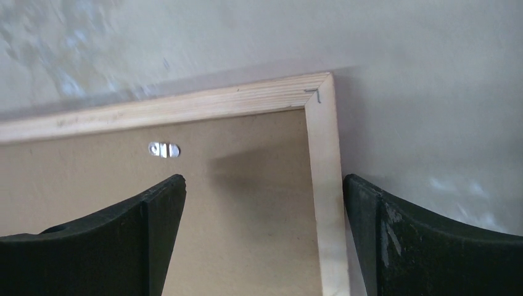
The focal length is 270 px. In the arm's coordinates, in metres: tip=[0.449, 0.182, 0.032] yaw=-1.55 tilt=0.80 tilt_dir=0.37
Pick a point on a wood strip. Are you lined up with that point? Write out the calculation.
Wood strip: pixel (320, 106)
Where the gripper would land if lowered vertically: (269, 175)
Error right in the image ≈ 0.029 m
Error up in the image ≈ 0.040 m
Image right, in the arm's axes = (cos(yaw), sin(yaw)) = (cos(-1.55), sin(-1.55)) = (0.021, -1.000)
Image up, in the arm's axes = (-sin(yaw), cos(yaw)) = (1.000, 0.021)
Move = error right × image right + error up × image up = 0.029 × (0.021, -1.000) + 0.040 × (1.000, 0.021) = (0.041, -0.028) m
Goal = tip + move = (0.449, 0.182) + (0.041, -0.028) = (0.490, 0.154) m
Distance to move = √(0.041² + (-0.028)²) = 0.050 m
Lined up (within 0.02 m)? 0.050 ≥ 0.02, so no
